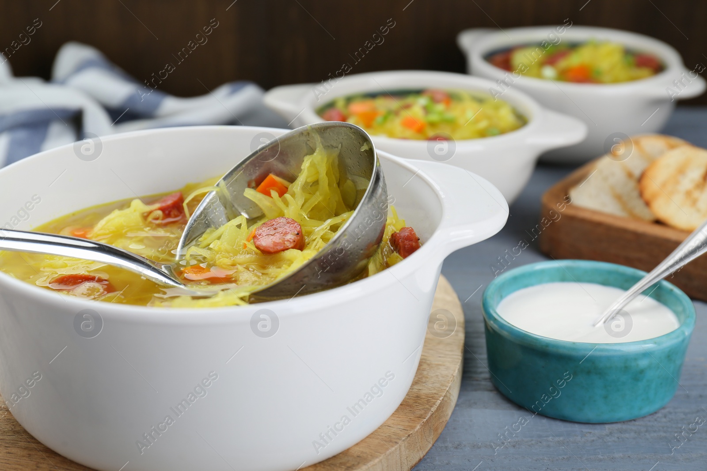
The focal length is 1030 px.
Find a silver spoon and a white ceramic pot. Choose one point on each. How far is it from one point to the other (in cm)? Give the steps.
Silver spoon: at (288, 168), depth ≈ 48.4 cm
White ceramic pot: at (468, 152), depth ≈ 58.6 cm
Difference across the image ≈ 9.7 cm
Depth difference = 58.6 - 48.4 = 10.2 cm
Total distance = √(difference across the image² + depth difference²) = √(9.7² + 10.2²) = 14.1 cm
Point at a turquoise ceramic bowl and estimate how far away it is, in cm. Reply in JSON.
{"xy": [585, 363], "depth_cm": 43.8}
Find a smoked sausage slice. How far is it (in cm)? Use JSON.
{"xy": [279, 236], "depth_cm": 44.4}
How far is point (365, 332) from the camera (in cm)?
38.4
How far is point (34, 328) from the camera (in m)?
0.373
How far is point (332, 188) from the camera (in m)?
0.472
